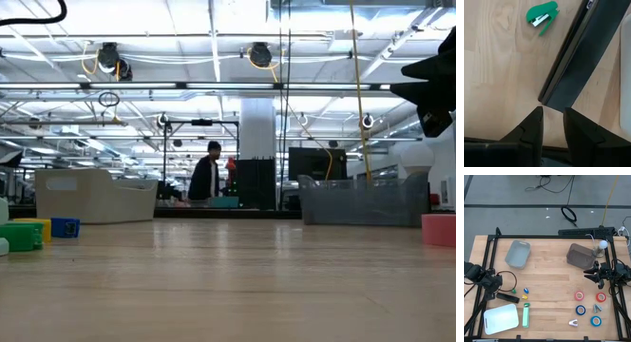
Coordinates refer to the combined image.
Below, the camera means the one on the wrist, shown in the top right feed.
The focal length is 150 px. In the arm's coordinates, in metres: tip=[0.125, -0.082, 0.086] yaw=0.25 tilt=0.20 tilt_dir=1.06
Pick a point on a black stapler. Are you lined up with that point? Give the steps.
Black stapler: pixel (583, 51)
Where the gripper would land: (536, 84)
Error right in the picture: about 0.041 m
Error up in the picture: about 0.043 m
Picture right, in the arm's axes = (cos(yaw), sin(yaw)) = (cos(0.25), sin(0.25)) = (0.969, 0.247)
Picture up, in the arm's axes = (-sin(yaw), cos(yaw)) = (-0.247, 0.969)
Move = error right * picture right + error up * picture up = 0.041 * (0.969, 0.247) + 0.043 * (-0.247, 0.969) = (0.029, 0.052) m
Goal = tip + move = (0.125, -0.082) + (0.029, 0.052) = (0.154, -0.030) m
Distance to move = sqrt(0.029^2 + 0.052^2) = 0.060 m
Lined up (within 0.02 m)? 0.060 >= 0.02, so no
